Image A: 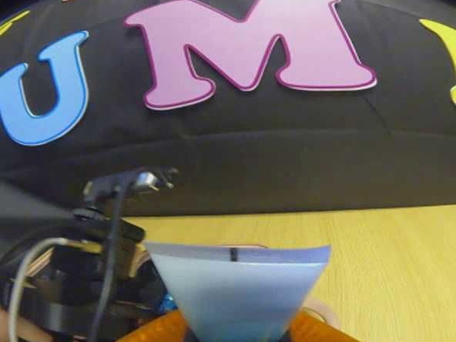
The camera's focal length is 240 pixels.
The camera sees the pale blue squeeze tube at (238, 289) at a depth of 62 mm.
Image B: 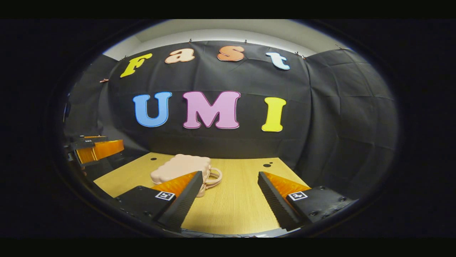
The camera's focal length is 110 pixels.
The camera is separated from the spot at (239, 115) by 674 mm.
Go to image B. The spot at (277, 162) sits 722 mm from the camera.
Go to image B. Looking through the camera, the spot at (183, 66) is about 533 mm away.
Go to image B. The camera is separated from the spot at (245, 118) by 680 mm.
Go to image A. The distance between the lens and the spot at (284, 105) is 349 mm.
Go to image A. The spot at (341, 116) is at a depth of 337 mm.
